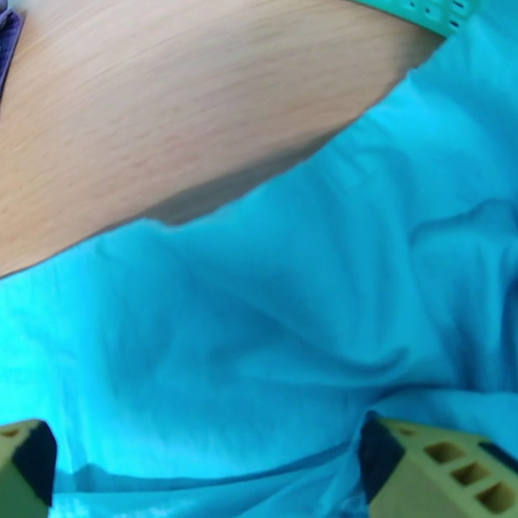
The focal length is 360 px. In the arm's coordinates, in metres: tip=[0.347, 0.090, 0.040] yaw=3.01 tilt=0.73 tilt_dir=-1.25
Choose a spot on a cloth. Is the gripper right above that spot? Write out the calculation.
Cloth: pixel (205, 362)
Spot straight below the gripper: (244, 423)
Error right in the image ≈ -0.014 m
Error up in the image ≈ 0.021 m
Image right, in the arm's axes = (cos(yaw), sin(yaw)) = (cos(3.01), sin(3.01)) = (-0.991, 0.131)
Image up, in the arm's axes = (-sin(yaw), cos(yaw)) = (-0.131, -0.991)
Move = error right · image right + error up · image up = -0.014 · (-0.991, 0.131) + 0.021 · (-0.131, -0.991) = (0.011, -0.023) m
Goal = tip + move = (0.347, 0.090) + (0.011, -0.023) = (0.358, 0.067) m
Length of the move = √(0.011² + (-0.023)²) = 0.025 m
Lined up (within 0.02 m)? 0.025 ≥ 0.02, so no
